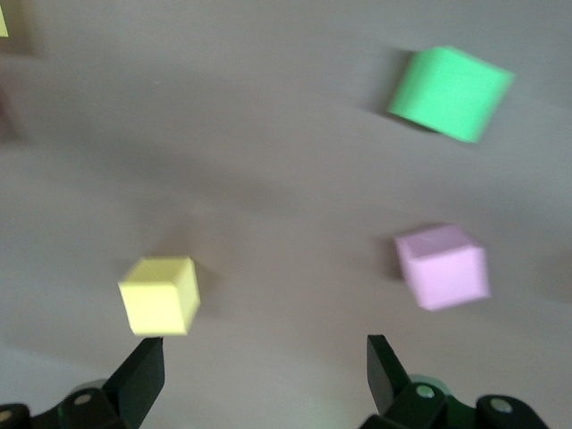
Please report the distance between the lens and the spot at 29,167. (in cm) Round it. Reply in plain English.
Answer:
Close to 38 centimeters.
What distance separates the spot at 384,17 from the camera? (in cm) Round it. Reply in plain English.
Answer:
I'd say 32 centimeters.
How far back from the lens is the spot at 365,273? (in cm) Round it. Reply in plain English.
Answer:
It's roughly 42 centimeters from the lens.
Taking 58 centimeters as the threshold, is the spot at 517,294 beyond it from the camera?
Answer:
No.
